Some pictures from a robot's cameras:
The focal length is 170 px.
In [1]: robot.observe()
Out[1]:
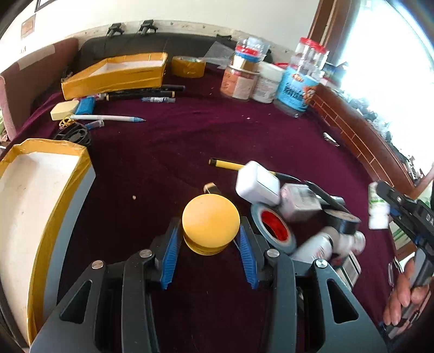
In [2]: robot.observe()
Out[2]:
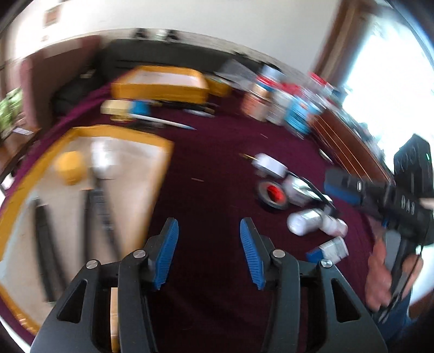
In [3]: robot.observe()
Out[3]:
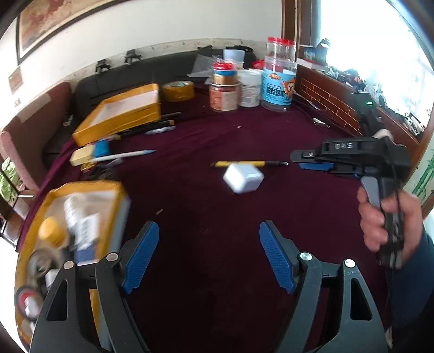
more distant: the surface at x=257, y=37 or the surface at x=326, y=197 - The surface at x=257, y=37.
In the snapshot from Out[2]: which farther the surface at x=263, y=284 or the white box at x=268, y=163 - The white box at x=268, y=163.
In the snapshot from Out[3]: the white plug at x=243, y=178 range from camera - 224mm.
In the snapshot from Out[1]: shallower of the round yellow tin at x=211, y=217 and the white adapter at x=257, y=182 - The round yellow tin.
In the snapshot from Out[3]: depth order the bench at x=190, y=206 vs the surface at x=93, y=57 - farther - The surface at x=93, y=57.
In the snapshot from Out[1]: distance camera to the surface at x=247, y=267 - 79mm.
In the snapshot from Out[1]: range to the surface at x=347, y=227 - 150mm.
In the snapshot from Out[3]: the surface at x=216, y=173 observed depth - 277mm.
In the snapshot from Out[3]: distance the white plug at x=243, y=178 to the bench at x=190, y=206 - 84mm.
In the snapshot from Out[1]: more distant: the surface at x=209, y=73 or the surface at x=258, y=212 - The surface at x=209, y=73.
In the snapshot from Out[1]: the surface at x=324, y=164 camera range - 291mm.
